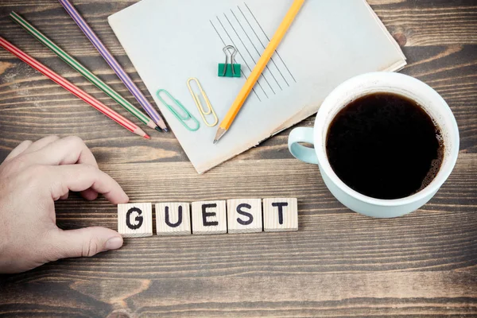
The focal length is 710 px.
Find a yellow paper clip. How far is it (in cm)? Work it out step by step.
Pixel: (199, 103)
Opposite edges: (190, 78), (214, 125)
Size in the image = √((214 - 190)² + (125 - 78)²) = 53 px
Actual size ≈ 4.8 cm
Depth = focal length × actual size / size in the image = 710 × 4.8 / 53 = 64.3 cm
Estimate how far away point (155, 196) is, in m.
0.644
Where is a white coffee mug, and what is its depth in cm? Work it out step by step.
Pixel: (352, 95)
Opposite edges: (295, 157), (455, 125)
Size in the image = √((455 - 295)² + (157 - 125)²) = 163 px
Actual size ≈ 13.0 cm
Depth = focal length × actual size / size in the image = 710 × 13.0 / 163 = 56.6 cm
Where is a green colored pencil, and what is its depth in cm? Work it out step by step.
Pixel: (83, 71)
Opposite edges: (11, 13), (159, 129)
Size in the image = √((159 - 11)² + (129 - 13)²) = 188 px
Actual size ≈ 17.4 cm
Depth = focal length × actual size / size in the image = 710 × 17.4 / 188 = 65.7 cm
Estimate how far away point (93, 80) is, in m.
0.657
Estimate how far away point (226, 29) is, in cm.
66.8
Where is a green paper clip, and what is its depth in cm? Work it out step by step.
Pixel: (176, 113)
Opposite edges: (157, 91), (197, 129)
Size in the image = √((197 - 157)² + (129 - 91)²) = 55 px
Actual size ≈ 5.1 cm
Depth = focal length × actual size / size in the image = 710 × 5.1 / 55 = 65.8 cm
